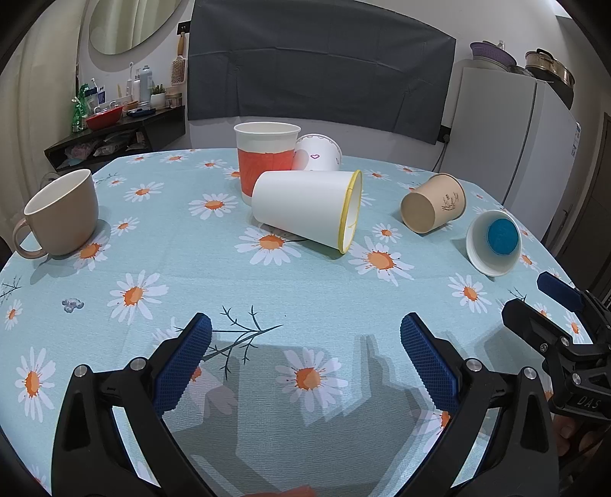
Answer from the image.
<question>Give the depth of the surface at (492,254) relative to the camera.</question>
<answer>25.3 centimetres</answer>
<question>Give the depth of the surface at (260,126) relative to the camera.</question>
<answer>25.2 centimetres</answer>
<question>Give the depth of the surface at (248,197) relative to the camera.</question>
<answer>26.3 centimetres</answer>
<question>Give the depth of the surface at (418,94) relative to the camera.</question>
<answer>80.5 centimetres</answer>
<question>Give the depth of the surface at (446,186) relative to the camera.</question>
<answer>25.5 centimetres</answer>
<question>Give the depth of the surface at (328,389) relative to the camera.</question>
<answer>11.9 centimetres</answer>
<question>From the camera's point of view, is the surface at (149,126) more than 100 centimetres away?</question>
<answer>nope</answer>
